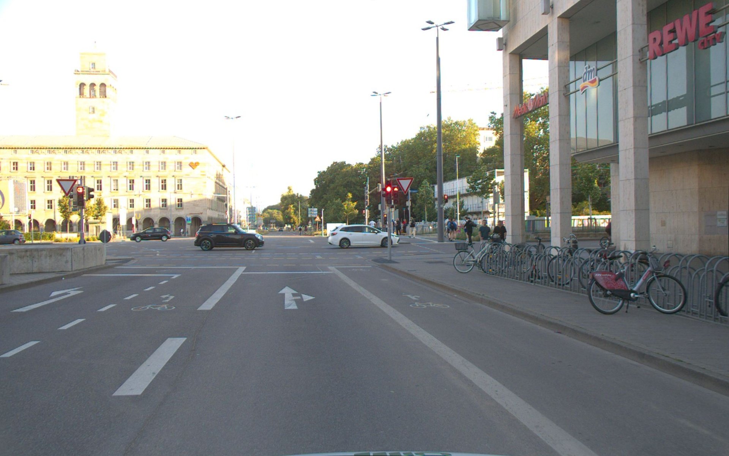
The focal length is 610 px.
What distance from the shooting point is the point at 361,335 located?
8.78 meters

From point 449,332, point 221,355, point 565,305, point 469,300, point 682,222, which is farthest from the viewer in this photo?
point 682,222

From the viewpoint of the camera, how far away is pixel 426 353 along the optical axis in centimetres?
755

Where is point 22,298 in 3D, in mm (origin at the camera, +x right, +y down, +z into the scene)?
(-7604, 1543, 13417)

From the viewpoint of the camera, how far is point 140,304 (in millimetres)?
12255

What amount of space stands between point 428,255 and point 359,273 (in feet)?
35.6

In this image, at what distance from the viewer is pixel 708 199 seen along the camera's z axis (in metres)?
25.0

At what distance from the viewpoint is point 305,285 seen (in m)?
16.9

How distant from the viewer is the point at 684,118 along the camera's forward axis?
2166 cm

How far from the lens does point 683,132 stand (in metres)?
22.2

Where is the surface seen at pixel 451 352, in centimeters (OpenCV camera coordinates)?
(100, 151, 757)

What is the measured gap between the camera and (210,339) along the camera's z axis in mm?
8438

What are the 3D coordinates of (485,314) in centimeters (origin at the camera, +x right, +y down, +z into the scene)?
(205, 154, 1099)

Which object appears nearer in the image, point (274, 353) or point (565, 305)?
point (274, 353)

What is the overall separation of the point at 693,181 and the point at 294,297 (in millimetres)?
19537

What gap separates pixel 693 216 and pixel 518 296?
16.6m

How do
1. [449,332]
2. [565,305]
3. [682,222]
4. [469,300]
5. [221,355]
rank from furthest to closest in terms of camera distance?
[682,222] > [469,300] > [565,305] > [449,332] > [221,355]

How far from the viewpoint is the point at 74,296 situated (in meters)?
13.8

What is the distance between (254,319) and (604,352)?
5569mm

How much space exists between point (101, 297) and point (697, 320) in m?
11.8

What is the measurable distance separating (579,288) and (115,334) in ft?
32.1

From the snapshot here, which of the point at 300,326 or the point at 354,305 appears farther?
the point at 354,305
